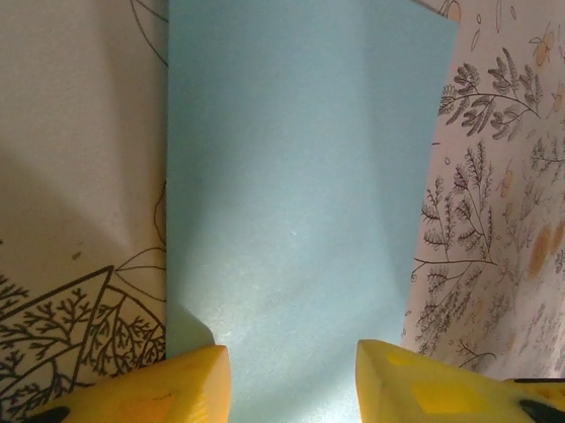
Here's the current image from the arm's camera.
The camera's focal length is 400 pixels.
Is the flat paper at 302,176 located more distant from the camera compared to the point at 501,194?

No

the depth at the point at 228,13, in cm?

7.5 cm

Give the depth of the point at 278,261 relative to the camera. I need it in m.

0.099 m

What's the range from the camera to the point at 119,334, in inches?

2.9 in

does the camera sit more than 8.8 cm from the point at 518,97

Yes

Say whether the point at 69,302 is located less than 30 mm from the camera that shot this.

No

